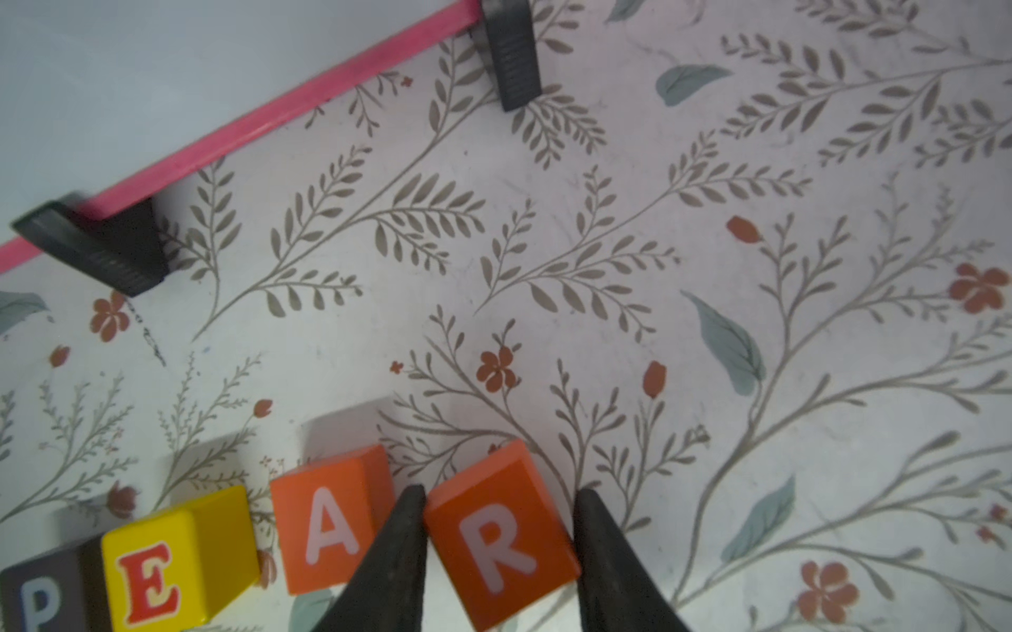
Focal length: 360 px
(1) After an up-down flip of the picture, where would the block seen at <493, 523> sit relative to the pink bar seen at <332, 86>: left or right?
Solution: right
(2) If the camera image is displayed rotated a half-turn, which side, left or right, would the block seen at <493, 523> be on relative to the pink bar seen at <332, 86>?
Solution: left
